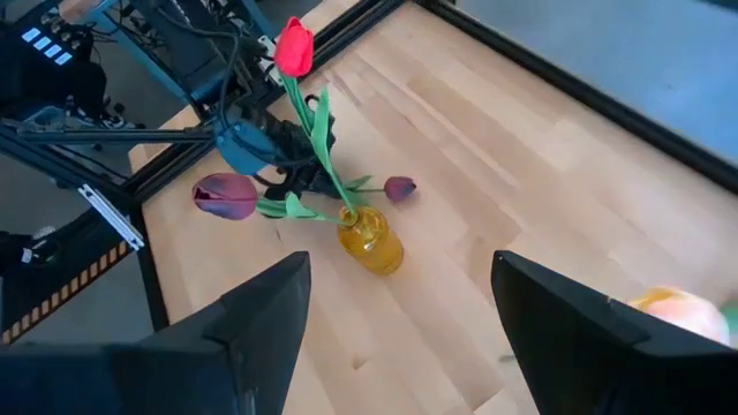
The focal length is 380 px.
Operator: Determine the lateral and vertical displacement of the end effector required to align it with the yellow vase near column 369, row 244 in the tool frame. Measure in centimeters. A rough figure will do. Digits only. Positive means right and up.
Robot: (-1, -15)
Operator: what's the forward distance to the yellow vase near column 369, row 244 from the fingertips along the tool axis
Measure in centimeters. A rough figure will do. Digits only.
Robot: 32
